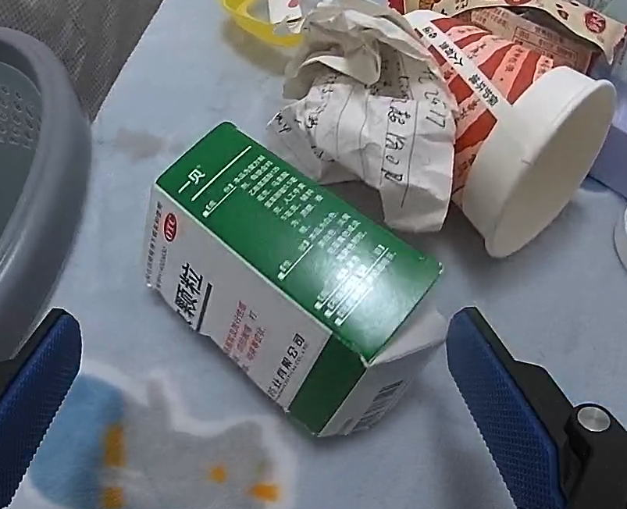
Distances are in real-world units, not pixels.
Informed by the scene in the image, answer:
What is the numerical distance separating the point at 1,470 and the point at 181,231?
0.254 ft

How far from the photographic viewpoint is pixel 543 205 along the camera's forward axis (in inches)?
6.45

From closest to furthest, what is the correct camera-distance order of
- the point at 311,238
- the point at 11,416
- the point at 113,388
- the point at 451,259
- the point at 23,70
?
the point at 11,416, the point at 311,238, the point at 113,388, the point at 451,259, the point at 23,70

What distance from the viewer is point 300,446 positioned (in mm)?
136

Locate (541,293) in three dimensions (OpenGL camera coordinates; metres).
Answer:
(0.086, -0.016, -0.167)

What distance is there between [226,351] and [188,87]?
5.34 inches

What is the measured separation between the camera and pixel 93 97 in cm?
61.1

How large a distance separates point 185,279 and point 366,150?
6.5 centimetres

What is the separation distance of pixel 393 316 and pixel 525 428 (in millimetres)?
41

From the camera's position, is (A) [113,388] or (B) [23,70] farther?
(B) [23,70]

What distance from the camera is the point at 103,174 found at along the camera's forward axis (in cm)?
18.3

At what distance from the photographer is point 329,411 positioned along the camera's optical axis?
120 mm

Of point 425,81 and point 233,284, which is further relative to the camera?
point 425,81

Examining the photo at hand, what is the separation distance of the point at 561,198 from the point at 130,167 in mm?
175

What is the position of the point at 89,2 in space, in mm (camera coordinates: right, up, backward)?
(-298, 335, -531)

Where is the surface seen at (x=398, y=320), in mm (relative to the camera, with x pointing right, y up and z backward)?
(20, -15, -109)

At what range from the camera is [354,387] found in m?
0.11

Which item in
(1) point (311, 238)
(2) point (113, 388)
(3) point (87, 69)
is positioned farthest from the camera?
(3) point (87, 69)

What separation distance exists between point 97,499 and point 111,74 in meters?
0.67

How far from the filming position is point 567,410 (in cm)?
7.9

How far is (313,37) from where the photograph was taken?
6.02 inches

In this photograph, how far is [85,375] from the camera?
0.461ft

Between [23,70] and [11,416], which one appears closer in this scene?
[11,416]
